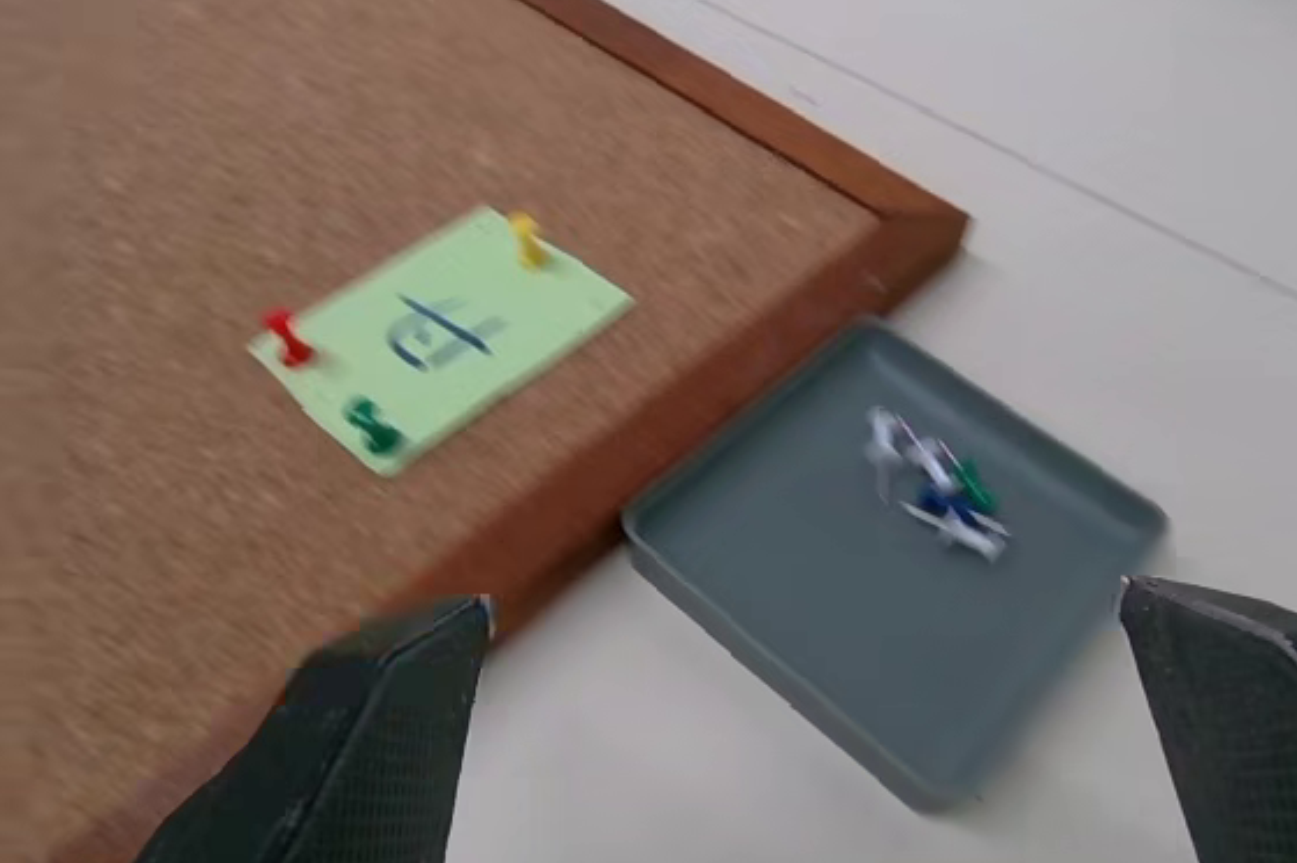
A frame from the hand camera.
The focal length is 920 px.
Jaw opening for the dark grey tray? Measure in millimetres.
90 mm

